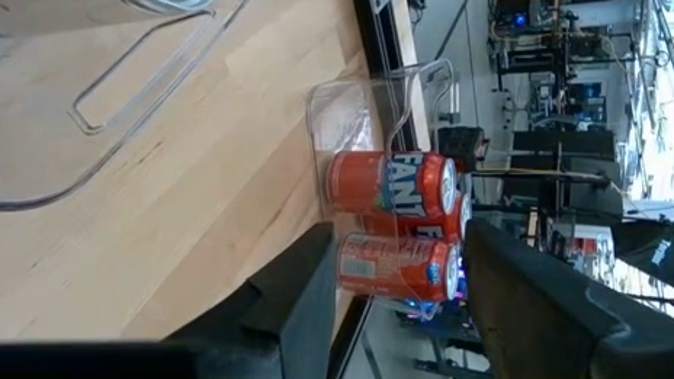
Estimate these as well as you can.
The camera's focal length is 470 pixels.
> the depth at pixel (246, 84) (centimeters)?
37.8 centimeters
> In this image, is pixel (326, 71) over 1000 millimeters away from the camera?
no
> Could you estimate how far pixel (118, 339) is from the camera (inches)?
11.2 inches
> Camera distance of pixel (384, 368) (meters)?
2.594 meters
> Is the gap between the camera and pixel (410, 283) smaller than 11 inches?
no
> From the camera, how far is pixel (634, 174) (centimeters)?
402.4 centimeters
